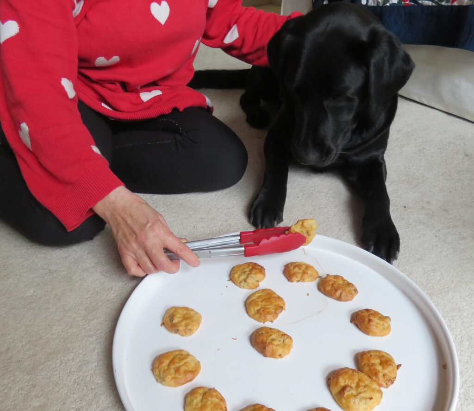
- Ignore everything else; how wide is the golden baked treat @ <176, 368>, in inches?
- 2.1 in or so.
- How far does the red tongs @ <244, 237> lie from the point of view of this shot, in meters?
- Roughly 0.799 m.
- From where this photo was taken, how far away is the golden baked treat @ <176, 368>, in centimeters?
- 68.7 cm.
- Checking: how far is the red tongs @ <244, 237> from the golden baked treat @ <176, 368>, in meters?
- 0.194 m or so.
